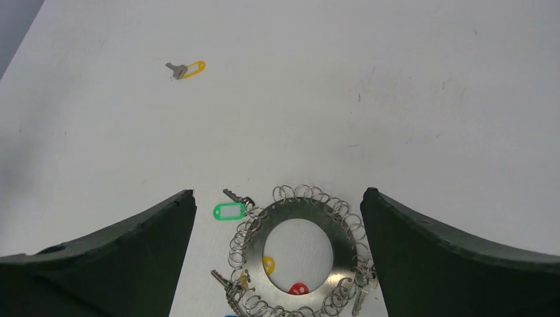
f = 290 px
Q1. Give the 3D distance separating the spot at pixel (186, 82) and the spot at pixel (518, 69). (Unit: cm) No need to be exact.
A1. around 46cm

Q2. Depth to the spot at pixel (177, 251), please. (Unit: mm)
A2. around 123mm

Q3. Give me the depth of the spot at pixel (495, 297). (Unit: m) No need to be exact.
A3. around 0.06m

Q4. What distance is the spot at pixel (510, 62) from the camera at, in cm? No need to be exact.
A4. around 33cm

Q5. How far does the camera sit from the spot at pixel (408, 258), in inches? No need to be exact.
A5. around 4in

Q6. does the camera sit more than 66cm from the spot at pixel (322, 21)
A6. no

